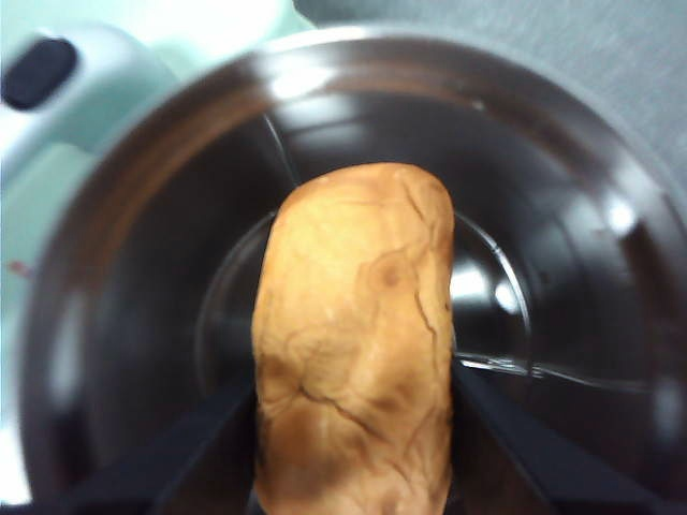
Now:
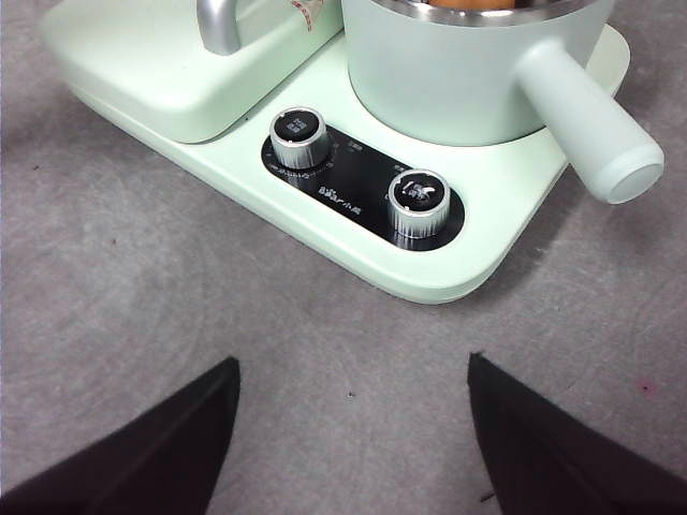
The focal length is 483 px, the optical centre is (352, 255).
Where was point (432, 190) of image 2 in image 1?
out of view
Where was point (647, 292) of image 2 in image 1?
out of view
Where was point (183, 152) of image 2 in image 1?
out of view
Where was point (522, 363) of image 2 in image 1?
out of view
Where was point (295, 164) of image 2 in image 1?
out of view
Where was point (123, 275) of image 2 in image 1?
out of view
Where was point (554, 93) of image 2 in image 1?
out of view
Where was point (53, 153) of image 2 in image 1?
out of view
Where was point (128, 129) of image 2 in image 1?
out of view
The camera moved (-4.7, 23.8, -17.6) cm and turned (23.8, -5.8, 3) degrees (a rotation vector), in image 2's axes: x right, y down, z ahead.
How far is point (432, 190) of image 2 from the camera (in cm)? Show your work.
Match in image 1: out of view, so can't triangulate
Estimated depth: about 25.7 cm
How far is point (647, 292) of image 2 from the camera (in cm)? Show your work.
Match in image 1: out of view, so can't triangulate
Estimated depth: about 29.9 cm
